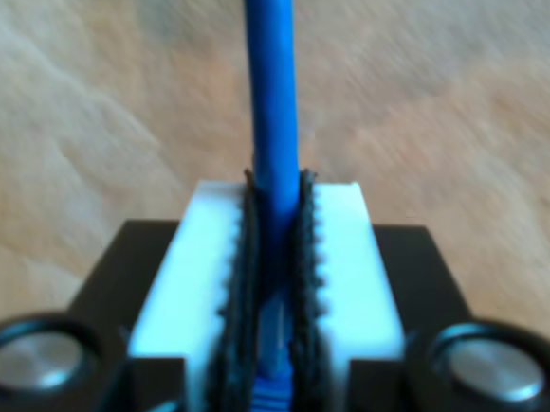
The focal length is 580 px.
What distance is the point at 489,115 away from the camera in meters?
0.127

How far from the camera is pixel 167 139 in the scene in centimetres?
13.3

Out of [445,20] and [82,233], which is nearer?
[445,20]

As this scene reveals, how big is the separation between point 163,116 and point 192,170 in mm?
14

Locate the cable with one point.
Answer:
(270, 108)

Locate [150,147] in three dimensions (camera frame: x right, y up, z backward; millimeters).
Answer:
(-29, 13, -133)

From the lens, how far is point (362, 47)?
121 millimetres

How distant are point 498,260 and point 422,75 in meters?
0.054

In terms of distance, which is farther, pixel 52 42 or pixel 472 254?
pixel 472 254

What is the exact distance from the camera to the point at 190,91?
0.127 meters

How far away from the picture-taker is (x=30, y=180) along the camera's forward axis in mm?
137

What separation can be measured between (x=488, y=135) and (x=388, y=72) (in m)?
0.028

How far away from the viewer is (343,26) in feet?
0.389

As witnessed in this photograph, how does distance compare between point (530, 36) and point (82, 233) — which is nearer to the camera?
point (530, 36)

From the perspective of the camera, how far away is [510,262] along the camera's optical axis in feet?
0.478

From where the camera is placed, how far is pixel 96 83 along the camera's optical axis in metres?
0.126

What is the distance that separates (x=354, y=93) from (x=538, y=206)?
54mm

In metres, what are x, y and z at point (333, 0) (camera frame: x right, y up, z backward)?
(0.012, 0.041, -0.116)
